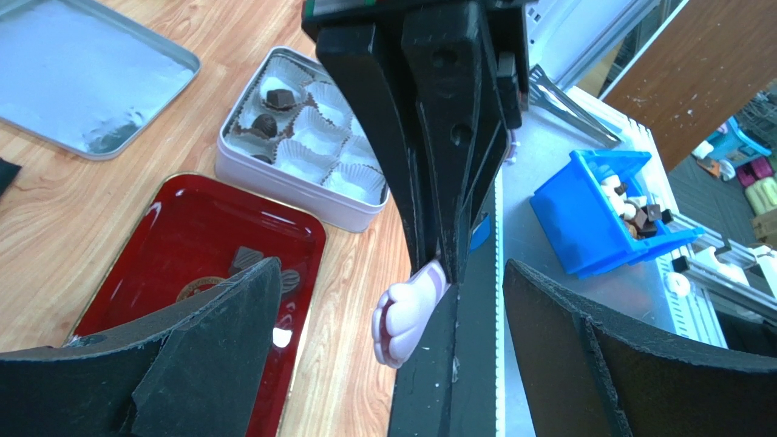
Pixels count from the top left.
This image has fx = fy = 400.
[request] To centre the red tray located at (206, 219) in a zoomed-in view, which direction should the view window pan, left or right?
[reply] left
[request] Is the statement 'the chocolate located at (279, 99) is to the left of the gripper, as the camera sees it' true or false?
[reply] true
